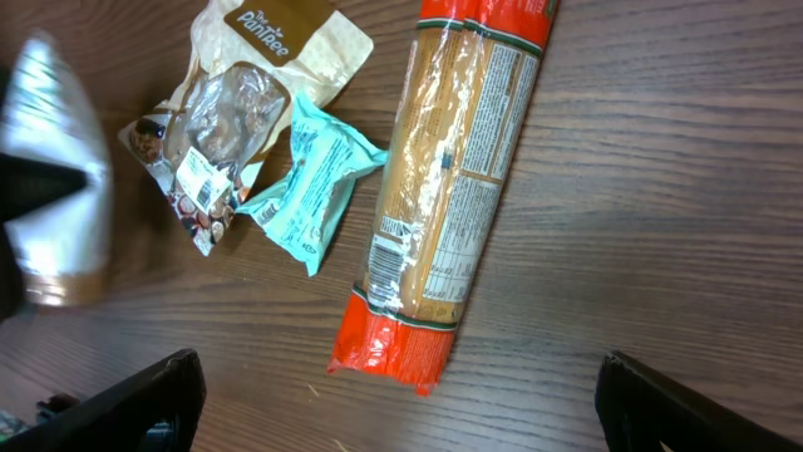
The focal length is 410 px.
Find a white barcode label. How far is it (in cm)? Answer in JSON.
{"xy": [385, 256], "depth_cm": 26.1}
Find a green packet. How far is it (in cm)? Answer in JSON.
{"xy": [296, 211], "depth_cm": 31.3}
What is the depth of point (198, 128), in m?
0.351
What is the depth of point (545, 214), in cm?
26.6
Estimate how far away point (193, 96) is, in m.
0.354
